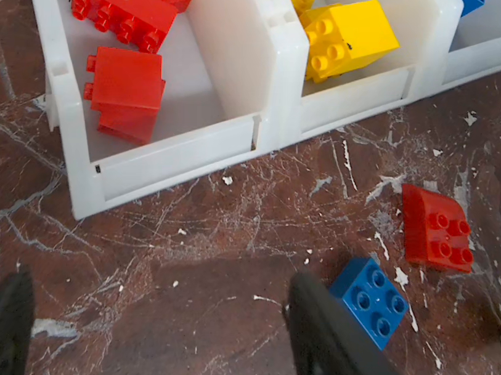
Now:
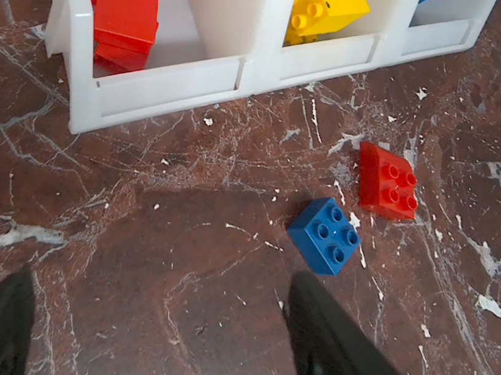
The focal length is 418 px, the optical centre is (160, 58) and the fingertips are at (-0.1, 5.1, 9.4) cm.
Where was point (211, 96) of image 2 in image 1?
[226, 161]
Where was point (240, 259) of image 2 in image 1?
[271, 335]
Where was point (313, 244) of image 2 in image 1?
[354, 316]
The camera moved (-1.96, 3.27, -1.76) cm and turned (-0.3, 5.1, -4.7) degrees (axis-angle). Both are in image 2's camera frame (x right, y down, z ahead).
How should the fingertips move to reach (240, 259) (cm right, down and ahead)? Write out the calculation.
In image 1: (271, 335)
Lens distortion: small
With the camera's turn undone = (271, 335) rotated by (0.3, -5.1, 4.7) degrees = (209, 334)
Parallax in y = 334 − 259 = 75 px
Pixels from centre = 334 − 58 = 276 px
Depth = (focal length × move down − pixels from centre × move ahead) ÷ parallax = (418 × 3.27 − 276 × (-1.76)) ÷ 75 = (1366.86 − (-485.76)) ÷ 75 = 1852.62 ÷ 75 = 24.7 cm
Right of the camera ≈ 4.7 cm
Down from the camera ≈ 11.2 cm
Offset = (right, down, depth) − fingertips = (4.7, 11.2, 24.7) − (-0.1, 5.1, 9.4) = (4.8, 6.1, 15.3) cm
Between the fingers? no
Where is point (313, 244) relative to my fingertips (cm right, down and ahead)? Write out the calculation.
In image 1: (354, 316)
Lens distortion: small
With the camera's turn undone = (354, 316) rotated by (0.3, -5.1, 4.7) degrees = (289, 317)
Parallax in y = 317 − 244 = 73 px
Pixels from centre = 317 − 58 = 259 px
Depth = (focal length × move down − pixels from centre × move ahead) ÷ parallax = (418 × 3.27 − 259 × (-1.76)) ÷ 73 = (1366.86 − (-455.84)) ÷ 73 = 1822.7 ÷ 73 = 25.0 cm
Right of the camera ≈ 9.2 cm
Down from the camera ≈ 10.5 cm
Offset = (right, down, depth) − fingertips = (9.2, 10.5, 25.0) − (-0.1, 5.1, 9.4) = (9.3, 5.4, 15.6) cm
Between the fingers? no
